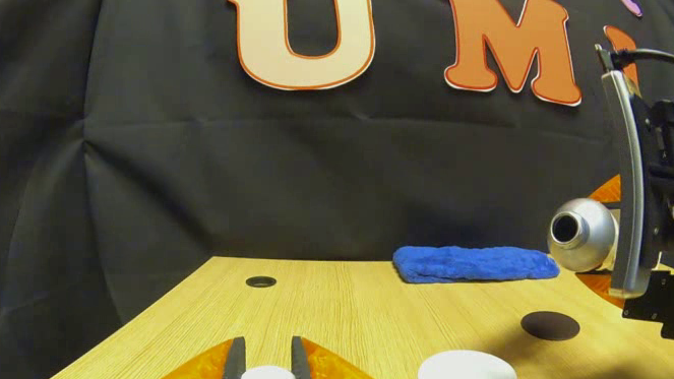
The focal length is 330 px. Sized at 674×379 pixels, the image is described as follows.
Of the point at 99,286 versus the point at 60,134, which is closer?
the point at 60,134

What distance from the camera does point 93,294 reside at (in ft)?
1.669

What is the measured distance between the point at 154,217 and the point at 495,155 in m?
0.755

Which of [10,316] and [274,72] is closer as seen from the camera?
[10,316]

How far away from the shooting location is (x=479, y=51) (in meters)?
0.594

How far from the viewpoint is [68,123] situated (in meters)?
0.463

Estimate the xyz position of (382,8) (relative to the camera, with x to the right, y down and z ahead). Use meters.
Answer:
(0.122, -0.435, 0.597)

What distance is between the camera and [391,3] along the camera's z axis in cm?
59.3

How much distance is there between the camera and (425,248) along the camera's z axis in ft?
2.246

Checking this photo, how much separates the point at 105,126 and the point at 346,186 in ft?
1.742

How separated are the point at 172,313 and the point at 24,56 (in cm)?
57.6

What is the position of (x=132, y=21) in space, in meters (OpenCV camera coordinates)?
(-0.433, -0.454, 0.544)

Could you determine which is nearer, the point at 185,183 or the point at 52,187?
the point at 52,187

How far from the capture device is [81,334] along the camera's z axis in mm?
447

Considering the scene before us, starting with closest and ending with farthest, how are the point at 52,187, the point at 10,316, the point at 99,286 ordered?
1. the point at 10,316
2. the point at 52,187
3. the point at 99,286

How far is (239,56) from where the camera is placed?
0.610 meters

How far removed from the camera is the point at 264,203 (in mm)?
670

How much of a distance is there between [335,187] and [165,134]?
1.254ft

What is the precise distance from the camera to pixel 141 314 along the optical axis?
0.361m

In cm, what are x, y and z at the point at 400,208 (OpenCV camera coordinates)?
(13.5, 4.5, 68.4)

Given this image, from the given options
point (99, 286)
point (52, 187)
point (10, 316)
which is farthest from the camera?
point (99, 286)

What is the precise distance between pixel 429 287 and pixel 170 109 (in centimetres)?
65.9

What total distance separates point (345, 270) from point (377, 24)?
23.07 inches
